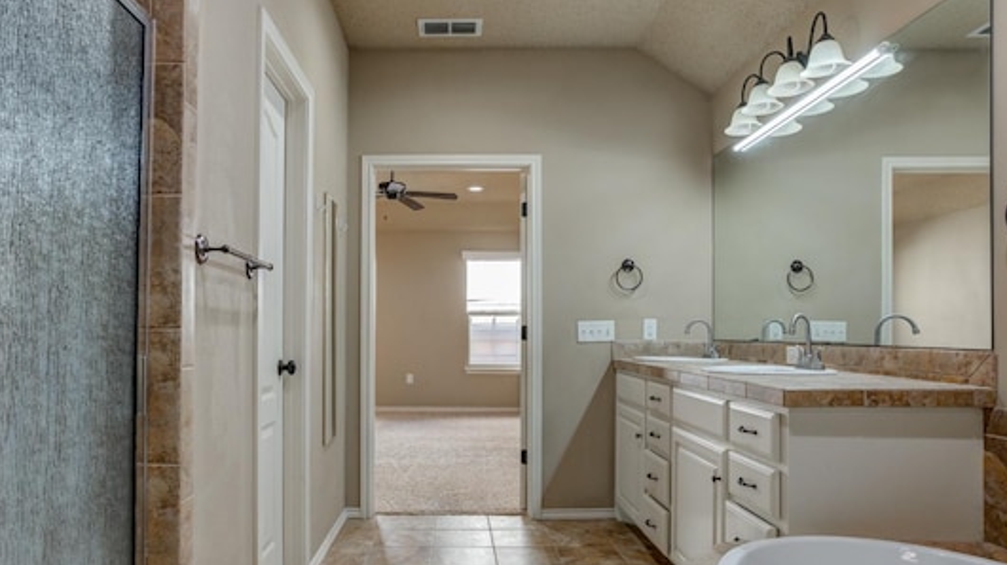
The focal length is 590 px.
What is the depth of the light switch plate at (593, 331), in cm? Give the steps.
Edges: (576, 331), (615, 331)
Actual span ≈ 22.4 cm
Span in pixels = 615 - 576 = 39 px
Distance = focal length × actual span / span in pixels = 590 × 22.4 / 39 = 338.9 cm
